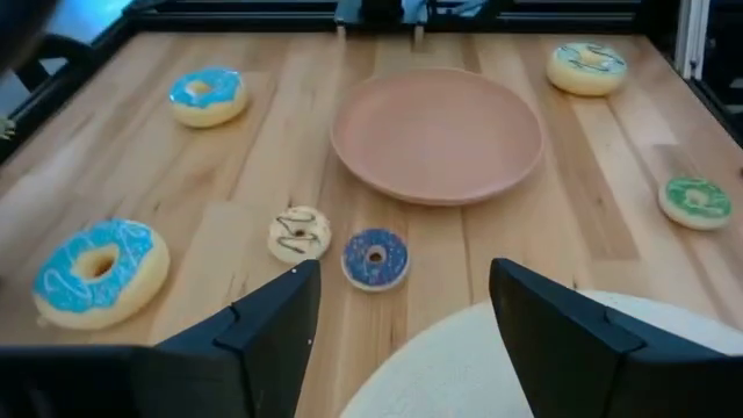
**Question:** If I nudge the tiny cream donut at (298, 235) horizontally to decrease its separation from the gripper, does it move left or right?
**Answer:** right

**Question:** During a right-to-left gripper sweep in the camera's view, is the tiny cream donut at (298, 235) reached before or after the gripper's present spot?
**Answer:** after

